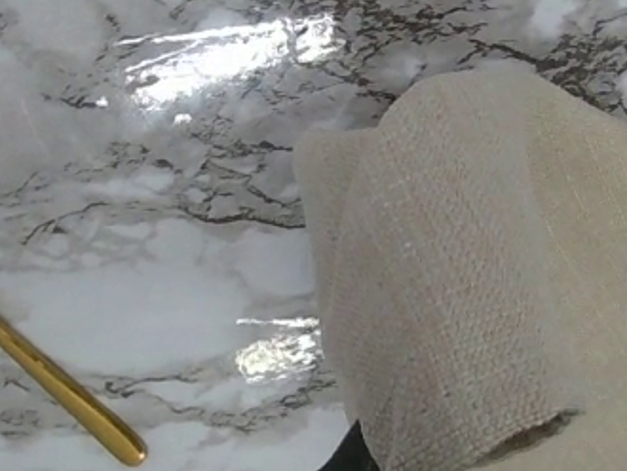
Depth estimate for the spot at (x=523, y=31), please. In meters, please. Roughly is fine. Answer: Roughly 0.22m.
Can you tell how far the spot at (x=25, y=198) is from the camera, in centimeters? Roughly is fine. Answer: Around 25cm.
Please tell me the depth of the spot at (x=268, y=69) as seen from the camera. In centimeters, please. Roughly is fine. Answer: I'd estimate 23cm.
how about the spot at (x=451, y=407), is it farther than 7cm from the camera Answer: yes
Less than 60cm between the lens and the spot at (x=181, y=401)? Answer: yes
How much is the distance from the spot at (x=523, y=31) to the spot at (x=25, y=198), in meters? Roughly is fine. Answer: That's roughly 0.16m.
